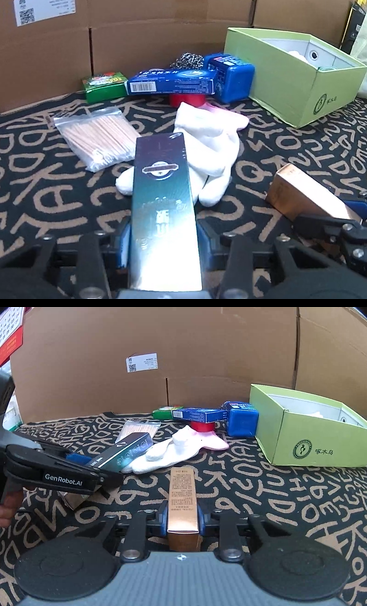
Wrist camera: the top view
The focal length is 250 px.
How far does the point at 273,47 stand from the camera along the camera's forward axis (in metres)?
0.296

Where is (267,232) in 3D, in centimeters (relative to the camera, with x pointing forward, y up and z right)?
(17.2, -6.2, 6.5)

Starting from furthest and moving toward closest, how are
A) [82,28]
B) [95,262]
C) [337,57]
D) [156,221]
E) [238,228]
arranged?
[337,57], [82,28], [238,228], [156,221], [95,262]

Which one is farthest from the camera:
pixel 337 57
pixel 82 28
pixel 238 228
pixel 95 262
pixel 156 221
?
pixel 337 57

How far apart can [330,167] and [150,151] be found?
0.213 meters

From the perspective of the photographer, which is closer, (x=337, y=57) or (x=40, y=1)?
(x=40, y=1)

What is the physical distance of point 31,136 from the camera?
21.9cm

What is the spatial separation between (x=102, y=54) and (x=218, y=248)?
304 mm

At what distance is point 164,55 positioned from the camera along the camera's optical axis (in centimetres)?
37.2

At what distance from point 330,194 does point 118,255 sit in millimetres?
164

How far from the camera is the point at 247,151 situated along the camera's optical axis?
9.81 inches

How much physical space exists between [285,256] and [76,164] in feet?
0.591

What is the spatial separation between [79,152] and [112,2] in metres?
0.208

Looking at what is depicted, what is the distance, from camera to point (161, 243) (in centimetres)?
11.0

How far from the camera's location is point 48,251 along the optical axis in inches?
2.91

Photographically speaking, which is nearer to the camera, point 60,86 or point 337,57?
point 60,86

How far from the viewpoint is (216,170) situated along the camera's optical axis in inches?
7.41

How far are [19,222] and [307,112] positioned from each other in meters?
0.338

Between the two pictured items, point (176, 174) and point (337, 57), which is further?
point (337, 57)

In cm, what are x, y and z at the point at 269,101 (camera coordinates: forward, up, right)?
(32.6, 6.8, 12.1)

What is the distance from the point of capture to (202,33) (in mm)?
388

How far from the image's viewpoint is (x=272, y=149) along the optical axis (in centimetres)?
25.9

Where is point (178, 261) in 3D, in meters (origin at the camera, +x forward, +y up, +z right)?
(0.103, -0.050, -0.002)
